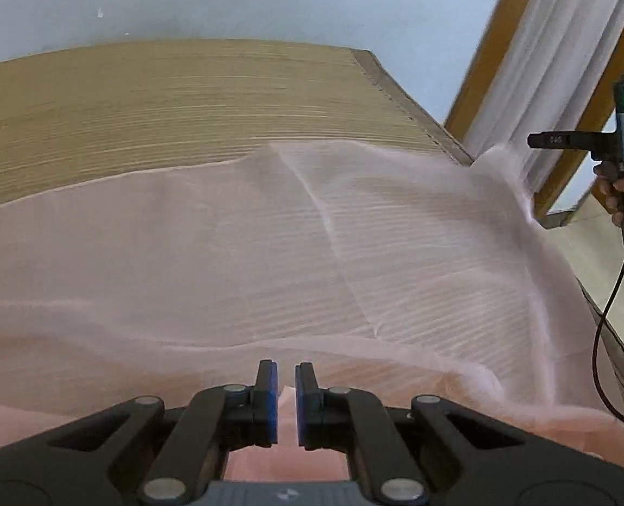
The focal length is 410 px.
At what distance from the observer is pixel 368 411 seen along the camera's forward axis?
0.296 feet

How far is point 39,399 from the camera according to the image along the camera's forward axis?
0.182 meters

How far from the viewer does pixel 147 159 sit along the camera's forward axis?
33.7 cm

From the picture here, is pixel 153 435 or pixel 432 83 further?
pixel 432 83

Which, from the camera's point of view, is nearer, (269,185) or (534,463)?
(534,463)

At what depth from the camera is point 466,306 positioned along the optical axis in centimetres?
31.3

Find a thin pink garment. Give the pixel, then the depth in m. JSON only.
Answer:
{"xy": [232, 257], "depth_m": 0.286}

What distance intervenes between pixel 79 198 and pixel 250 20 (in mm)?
470

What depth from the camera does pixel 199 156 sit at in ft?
1.162

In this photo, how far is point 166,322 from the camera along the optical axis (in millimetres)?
238

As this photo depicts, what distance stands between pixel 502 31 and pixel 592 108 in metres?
0.774

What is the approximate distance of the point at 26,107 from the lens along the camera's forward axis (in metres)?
0.358

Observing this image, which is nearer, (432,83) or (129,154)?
(129,154)

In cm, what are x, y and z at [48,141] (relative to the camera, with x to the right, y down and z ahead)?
(-25.1, -11.1, 32.6)

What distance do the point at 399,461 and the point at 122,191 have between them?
30.2cm

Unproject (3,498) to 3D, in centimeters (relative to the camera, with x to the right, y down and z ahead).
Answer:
(-4.9, 3.9, 4.3)

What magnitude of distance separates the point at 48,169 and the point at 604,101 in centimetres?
171.5

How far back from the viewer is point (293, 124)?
435mm

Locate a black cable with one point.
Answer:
(597, 338)

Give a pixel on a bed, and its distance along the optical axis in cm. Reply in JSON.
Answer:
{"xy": [69, 116], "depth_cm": 35.8}
